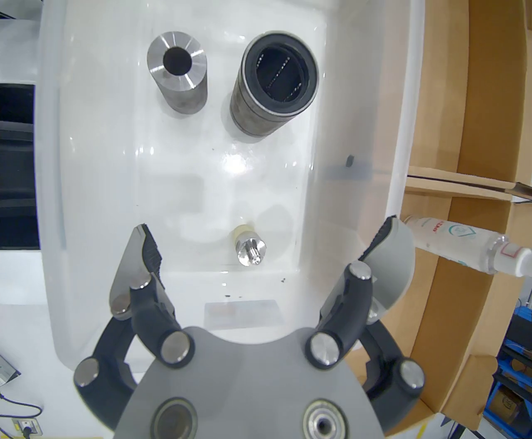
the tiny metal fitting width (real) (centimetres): 2.5
